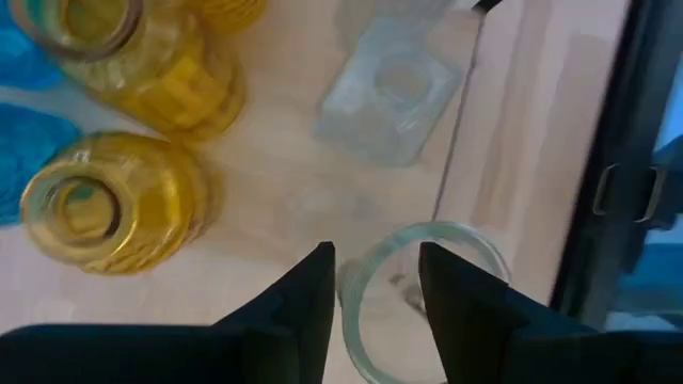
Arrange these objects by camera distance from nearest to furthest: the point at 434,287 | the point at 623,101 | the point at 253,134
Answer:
the point at 434,287
the point at 253,134
the point at 623,101

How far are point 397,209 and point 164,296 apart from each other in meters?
0.184

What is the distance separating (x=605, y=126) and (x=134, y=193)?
351 millimetres

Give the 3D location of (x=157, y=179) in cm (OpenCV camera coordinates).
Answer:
(-7.3, -0.6, 13.3)

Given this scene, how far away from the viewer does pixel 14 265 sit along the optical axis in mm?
241

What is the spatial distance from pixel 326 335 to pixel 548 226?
0.277m

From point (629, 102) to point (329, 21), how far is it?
0.266 metres

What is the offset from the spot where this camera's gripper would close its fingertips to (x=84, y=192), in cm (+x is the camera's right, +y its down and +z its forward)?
(-9.9, -2.0, 0.7)

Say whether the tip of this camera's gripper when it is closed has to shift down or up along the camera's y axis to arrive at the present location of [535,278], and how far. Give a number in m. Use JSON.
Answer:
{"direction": "down", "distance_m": 0.053}

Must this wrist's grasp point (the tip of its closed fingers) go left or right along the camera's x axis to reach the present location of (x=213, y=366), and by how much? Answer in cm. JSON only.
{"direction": "left", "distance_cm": 2.4}

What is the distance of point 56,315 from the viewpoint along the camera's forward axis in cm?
24.7

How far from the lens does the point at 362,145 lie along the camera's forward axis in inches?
8.89

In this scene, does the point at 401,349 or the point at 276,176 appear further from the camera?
the point at 401,349

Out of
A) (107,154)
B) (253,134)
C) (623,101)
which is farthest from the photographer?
(623,101)

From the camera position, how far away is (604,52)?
0.292 m

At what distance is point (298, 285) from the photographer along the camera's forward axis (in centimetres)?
7.4

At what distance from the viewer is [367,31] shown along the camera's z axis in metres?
0.221

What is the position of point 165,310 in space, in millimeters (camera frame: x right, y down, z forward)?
(-134, 86, 258)

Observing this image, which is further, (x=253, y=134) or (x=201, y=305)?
(x=201, y=305)

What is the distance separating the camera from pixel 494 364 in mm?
63

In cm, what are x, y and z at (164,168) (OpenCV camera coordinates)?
(-7.3, -1.1, 13.9)

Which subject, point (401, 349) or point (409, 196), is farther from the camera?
point (401, 349)

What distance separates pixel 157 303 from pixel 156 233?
6.25 inches

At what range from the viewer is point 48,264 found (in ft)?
0.801

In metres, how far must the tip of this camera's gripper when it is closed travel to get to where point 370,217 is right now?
0.120

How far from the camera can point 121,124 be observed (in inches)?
8.09

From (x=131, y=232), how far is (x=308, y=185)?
117mm
